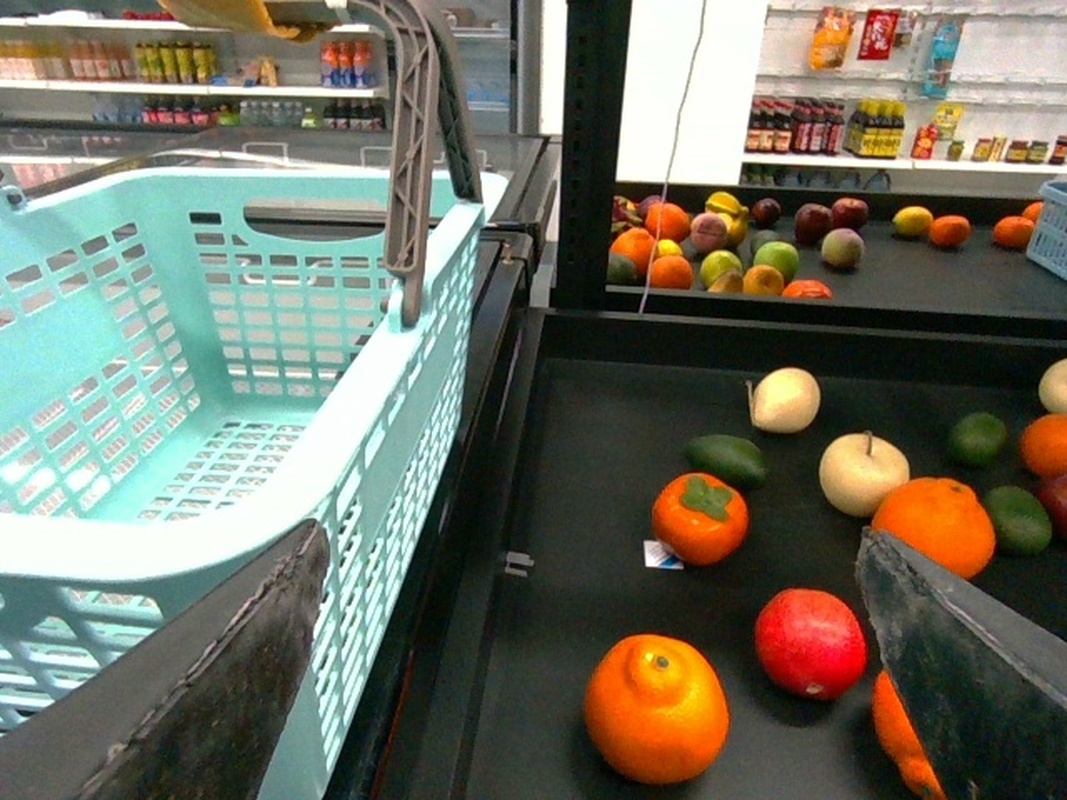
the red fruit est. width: 8.0 cm.
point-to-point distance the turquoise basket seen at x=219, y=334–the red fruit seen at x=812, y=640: 50.8 cm.
